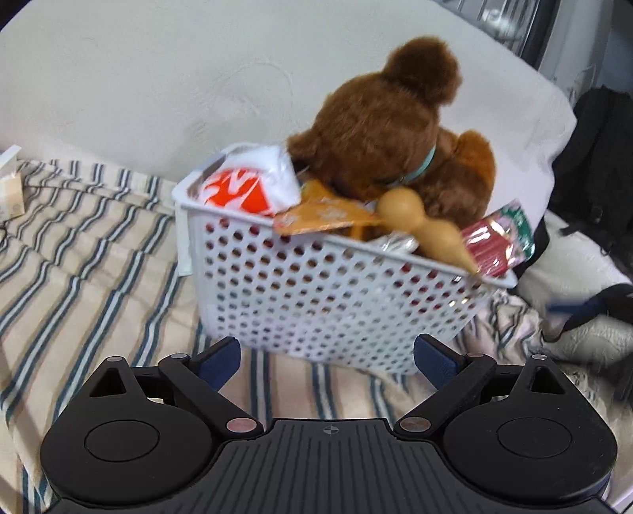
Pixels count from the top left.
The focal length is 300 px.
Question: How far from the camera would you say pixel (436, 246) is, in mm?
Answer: 206

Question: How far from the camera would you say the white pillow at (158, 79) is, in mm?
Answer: 349

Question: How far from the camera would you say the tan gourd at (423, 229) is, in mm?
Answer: 212

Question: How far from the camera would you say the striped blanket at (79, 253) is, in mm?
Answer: 281

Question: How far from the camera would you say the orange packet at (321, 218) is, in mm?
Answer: 189

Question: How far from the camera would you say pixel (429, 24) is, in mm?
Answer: 358

